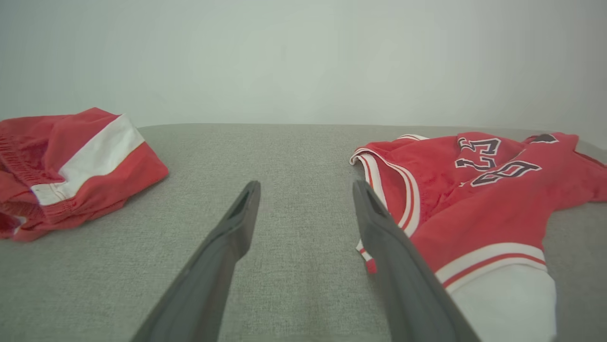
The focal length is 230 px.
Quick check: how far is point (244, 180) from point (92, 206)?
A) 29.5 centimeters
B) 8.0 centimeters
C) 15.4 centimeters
C) 15.4 centimeters
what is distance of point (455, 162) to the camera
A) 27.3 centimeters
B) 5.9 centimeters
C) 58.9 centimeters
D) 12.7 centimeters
A) 27.3 centimeters
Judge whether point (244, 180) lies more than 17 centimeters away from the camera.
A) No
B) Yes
B) Yes
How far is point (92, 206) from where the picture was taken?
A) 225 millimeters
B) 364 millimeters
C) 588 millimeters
A) 225 millimeters
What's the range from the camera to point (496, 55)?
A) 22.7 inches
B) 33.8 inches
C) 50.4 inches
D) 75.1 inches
A) 22.7 inches
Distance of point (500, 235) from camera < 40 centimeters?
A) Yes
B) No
A) Yes
